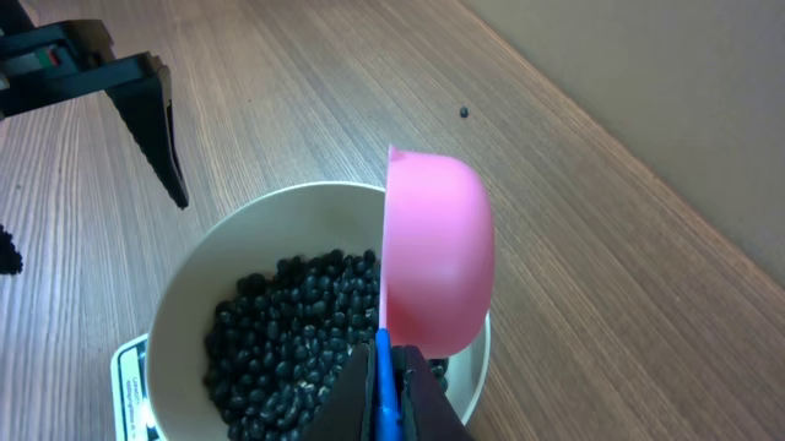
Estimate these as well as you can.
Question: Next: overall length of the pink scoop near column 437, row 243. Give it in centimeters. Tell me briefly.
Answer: Roughly 7 cm at its longest.

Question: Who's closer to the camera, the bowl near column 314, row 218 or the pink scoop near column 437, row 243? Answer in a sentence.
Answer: The pink scoop is in front.

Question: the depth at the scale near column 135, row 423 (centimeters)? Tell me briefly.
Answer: 25 cm from the camera.

